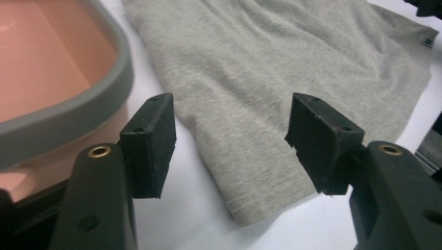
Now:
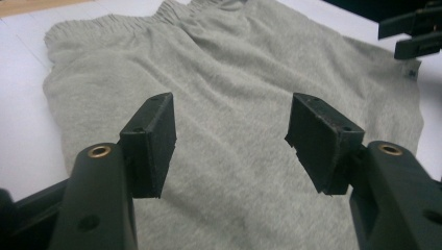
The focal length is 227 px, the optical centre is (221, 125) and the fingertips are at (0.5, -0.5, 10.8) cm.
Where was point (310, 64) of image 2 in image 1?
[337, 18]
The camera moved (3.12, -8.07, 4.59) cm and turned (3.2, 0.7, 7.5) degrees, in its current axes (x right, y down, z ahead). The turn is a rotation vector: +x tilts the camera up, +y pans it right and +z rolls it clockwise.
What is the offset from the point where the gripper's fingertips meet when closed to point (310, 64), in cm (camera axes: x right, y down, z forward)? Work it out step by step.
In image 1: (337, 18)
Lens distortion: small
With the camera's turn undone = (337, 18) rotated by (-3.2, -0.7, -7.5) degrees = (317, 20)
Parallax in y = 20 - 64 = -44 px
Pixels from centre = 20 - 125 = -105 px
Depth = (focal length · move down - pixels from centre · move ahead) / parallax = (227 · (-8.07) - (-105) · 4.59) / (-44) = (-1831.89 - (-481.95)) / (-44) = -1349.94 / (-44) = 30.7 cm
Right of the camera = (x - centre x) · depth / focal length = (310 - 221) · 30.7 / 227 = 12.0 cm
Down from the camera = (y - centre y) · depth / focal length = (64 - 125) · 30.7 / 227 = -8.2 cm
From the fingertips = (right, down, depth) - fingertips = (12.0, -8.2, 30.7) - (0.5, -0.5, 10.8) = (11.5, -7.7, 19.9) cm
Is that point where the fingertips would close? no
